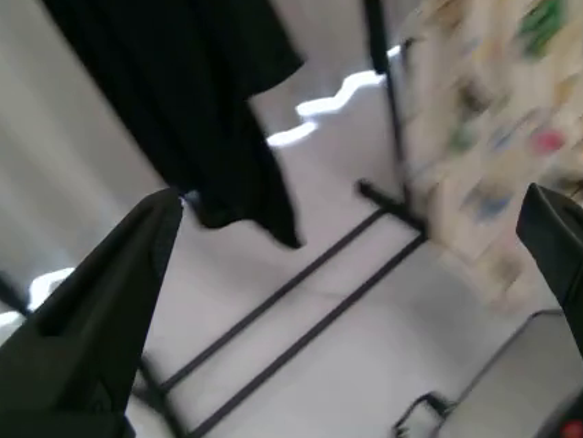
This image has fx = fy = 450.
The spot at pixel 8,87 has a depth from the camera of 94.7 centimetres.
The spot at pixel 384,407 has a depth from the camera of 85.3 centimetres.
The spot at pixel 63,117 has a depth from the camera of 104.3 centimetres.
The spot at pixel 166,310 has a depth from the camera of 110.3 centimetres.
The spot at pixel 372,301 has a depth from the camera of 100.7 centimetres.
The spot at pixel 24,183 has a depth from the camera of 106.1 centimetres.
